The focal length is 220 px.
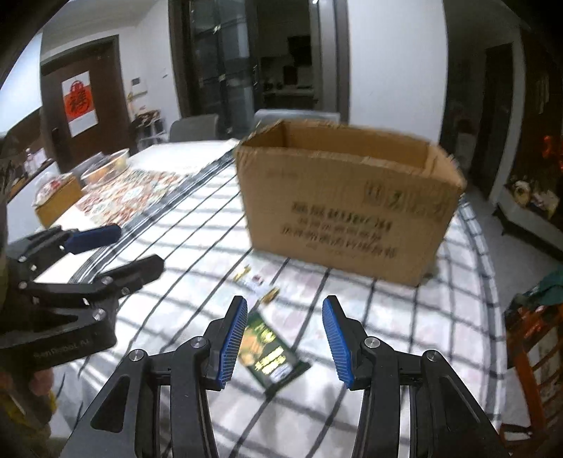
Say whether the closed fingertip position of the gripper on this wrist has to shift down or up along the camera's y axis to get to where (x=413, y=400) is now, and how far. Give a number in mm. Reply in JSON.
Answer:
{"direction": "down", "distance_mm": 23}

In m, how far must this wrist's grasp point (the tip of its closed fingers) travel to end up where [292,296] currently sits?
0.124

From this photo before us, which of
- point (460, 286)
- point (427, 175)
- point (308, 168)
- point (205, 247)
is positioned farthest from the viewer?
point (205, 247)

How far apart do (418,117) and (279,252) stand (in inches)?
51.22

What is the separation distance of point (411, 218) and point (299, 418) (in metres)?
0.211

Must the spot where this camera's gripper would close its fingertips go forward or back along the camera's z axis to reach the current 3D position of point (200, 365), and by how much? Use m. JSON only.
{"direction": "back", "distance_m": 0.064}

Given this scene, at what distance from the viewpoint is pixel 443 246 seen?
0.290 m

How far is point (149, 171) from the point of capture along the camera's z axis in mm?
651

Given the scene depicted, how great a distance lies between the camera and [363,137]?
0.895 ft

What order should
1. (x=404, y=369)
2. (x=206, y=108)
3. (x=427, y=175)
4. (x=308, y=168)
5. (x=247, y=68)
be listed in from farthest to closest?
(x=206, y=108)
(x=247, y=68)
(x=308, y=168)
(x=427, y=175)
(x=404, y=369)

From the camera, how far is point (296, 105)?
2.964 m

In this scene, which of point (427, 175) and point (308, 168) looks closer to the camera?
point (427, 175)

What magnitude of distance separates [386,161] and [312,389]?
12.11 inches

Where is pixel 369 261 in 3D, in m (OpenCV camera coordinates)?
(0.098, 0.021, 0.238)

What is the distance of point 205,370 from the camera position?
65mm

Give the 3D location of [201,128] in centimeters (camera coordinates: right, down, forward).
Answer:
(-38.6, -52.7, 84.6)

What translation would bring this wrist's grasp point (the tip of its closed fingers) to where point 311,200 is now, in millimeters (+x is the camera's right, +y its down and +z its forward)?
(25, -78, 84)

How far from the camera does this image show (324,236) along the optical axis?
239mm

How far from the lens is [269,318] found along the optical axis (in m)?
0.230

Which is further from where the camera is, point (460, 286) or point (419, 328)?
point (460, 286)

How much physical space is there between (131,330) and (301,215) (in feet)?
0.854

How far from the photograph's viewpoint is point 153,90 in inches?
60.83

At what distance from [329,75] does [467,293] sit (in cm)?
152.7

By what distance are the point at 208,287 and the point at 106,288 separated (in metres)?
0.187

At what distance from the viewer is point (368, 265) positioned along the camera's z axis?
24.2 cm

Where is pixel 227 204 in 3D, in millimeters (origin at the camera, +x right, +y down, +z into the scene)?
(-112, -75, 410)

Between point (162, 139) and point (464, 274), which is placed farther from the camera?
point (162, 139)
